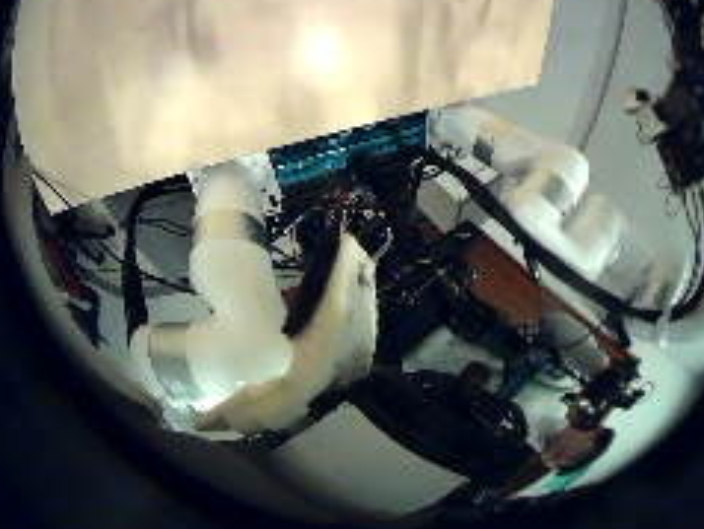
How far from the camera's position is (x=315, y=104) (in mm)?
243

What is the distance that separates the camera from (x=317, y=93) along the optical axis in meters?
0.229

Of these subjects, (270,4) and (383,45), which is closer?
(270,4)

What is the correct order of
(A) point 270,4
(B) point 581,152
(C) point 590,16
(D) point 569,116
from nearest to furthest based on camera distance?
(A) point 270,4, (C) point 590,16, (D) point 569,116, (B) point 581,152

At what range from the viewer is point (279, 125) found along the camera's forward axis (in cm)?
25.4

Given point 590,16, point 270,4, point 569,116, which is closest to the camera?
point 270,4

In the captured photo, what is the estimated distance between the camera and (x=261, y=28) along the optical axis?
5.59 inches

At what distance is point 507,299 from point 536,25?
1518 mm

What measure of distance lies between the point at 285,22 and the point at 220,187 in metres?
0.220

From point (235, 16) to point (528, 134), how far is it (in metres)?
0.464

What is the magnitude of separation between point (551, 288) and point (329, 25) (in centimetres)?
168.9

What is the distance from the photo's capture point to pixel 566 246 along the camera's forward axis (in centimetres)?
23.5

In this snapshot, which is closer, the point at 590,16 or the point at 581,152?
the point at 590,16

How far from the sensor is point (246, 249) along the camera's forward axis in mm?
242

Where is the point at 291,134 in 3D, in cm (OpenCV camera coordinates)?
(-9.0, -16.2, 27.0)

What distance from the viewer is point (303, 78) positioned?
206 mm

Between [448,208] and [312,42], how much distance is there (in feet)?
3.967

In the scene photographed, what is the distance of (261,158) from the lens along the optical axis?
0.321 m

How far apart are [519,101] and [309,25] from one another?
1205 millimetres

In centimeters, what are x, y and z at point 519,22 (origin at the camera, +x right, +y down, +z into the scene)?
(34.9, -44.6, 17.8)

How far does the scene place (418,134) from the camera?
401 mm

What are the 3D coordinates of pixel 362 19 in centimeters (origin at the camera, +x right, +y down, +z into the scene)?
(-0.4, -27.5, 15.4)

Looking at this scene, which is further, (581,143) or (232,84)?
(581,143)
